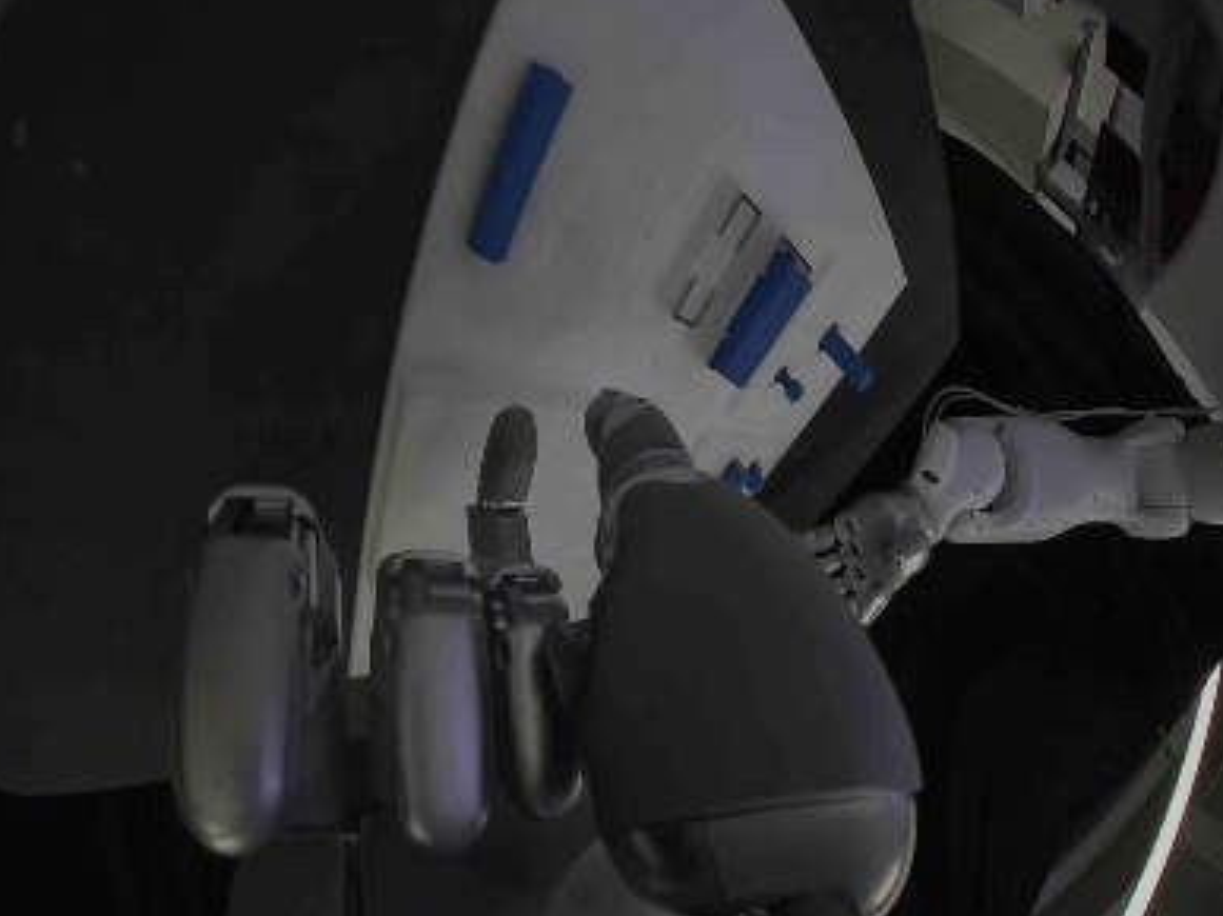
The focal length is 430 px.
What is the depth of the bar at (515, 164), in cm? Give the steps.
Real span: about 4.9 cm
Edges: (480, 254), (554, 69)
Apparent span = sqrt((554 - 480)^2 + (254 - 69)^2) = 199 px
Depth = focal length * real span / apparent span = 430 * 4.9 / 199 = 10.6 cm
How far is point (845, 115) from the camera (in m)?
0.16
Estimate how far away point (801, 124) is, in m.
0.15
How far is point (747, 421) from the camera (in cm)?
30.7
